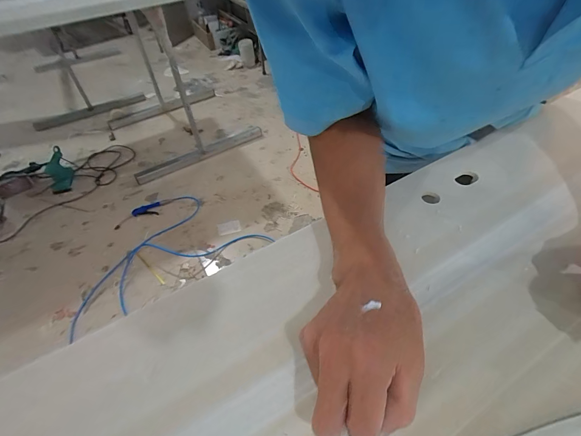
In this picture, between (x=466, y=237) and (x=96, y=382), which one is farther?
(x=466, y=237)

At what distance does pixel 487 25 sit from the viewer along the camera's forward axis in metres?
0.21

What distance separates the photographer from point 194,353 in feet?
0.89

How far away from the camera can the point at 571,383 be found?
23.8 cm

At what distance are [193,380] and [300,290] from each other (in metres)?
0.12

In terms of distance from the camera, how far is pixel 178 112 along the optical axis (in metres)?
2.19

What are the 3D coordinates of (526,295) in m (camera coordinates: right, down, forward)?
(0.215, 0.071, 0.285)

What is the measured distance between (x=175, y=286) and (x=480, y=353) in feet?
4.12

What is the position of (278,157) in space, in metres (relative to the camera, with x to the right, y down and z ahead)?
(-0.069, -0.359, 1.846)

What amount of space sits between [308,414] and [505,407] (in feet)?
0.47

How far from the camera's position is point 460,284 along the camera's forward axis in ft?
0.98

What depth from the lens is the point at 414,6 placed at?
0.21 m

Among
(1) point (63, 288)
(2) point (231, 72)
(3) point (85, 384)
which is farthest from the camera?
(2) point (231, 72)

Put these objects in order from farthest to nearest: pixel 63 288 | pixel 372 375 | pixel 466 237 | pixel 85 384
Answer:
pixel 63 288, pixel 466 237, pixel 85 384, pixel 372 375

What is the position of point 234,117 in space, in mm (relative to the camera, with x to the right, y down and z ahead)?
(-391, -706, 2193)

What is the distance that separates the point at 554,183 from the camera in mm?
381

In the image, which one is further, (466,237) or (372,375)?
(466,237)

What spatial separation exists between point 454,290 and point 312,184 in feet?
4.37

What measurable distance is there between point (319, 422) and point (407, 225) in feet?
0.73

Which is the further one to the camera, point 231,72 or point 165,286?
point 231,72

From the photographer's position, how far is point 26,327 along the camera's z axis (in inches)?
48.41

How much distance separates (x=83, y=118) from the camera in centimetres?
222.7

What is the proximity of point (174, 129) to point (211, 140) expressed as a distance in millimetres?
363
